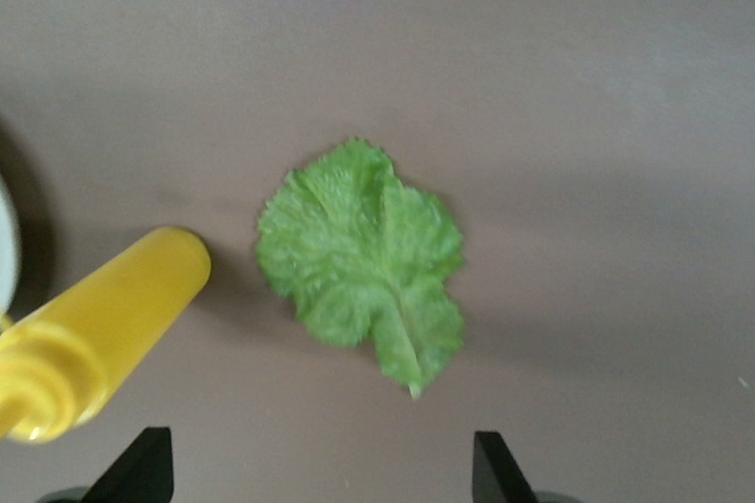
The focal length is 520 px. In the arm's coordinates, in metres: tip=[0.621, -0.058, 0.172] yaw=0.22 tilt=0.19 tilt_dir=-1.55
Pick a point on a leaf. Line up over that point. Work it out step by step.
Leaf: at (362, 246)
Going straight down, the gripper lands at: (350, 276)
Gap right in the image ≈ 0.008 m
Gap up in the image ≈ 0.019 m
Image right, in the arm's axes = (cos(yaw), sin(yaw)) = (cos(0.22), sin(0.22)) = (0.976, 0.218)
Image up, in the arm's axes = (-sin(yaw), cos(yaw)) = (-0.218, 0.976)
Move = gap right × image right + gap up × image up = 0.008 × (0.976, 0.218) + 0.019 × (-0.218, 0.976) = (0.004, 0.020) m
Target = tip + move = (0.621, -0.058) + (0.004, 0.020) = (0.625, -0.038) m
Length of the move = √(0.004² + 0.020²) = 0.02040 m
Lined up before the move (within 0.02 m)? 0.02040 ≥ 0.02, so no
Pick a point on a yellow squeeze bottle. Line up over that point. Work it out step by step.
Yellow squeeze bottle: at (52, 371)
Going straight down, the gripper lands at: (350, 276)
Gap right in the image ≈ -0.102 m
Gap up in the image ≈ 0.011 m (as if seen from straight overhead; perspective puts the point's pixel below the landing spot)
Image right, in the arm's axes = (cos(yaw), sin(yaw)) = (cos(0.22), sin(0.22)) = (0.976, 0.218)
Image up, in the arm's axes = (-sin(yaw), cos(yaw)) = (-0.218, 0.976)
Move = gap right × image right + gap up × image up = -0.102 × (0.976, 0.218) + 0.011 × (-0.218, 0.976) = (-0.102, -0.011) m
Target = tip + move = (0.621, -0.058) + (-0.102, -0.011) = (0.519, -0.069) m
Length of the move = √((-0.102)² + (-0.011)²) = 0.103 m
Lined up before the move (within 0.02 m)? 0.103 ≥ 0.02, so no
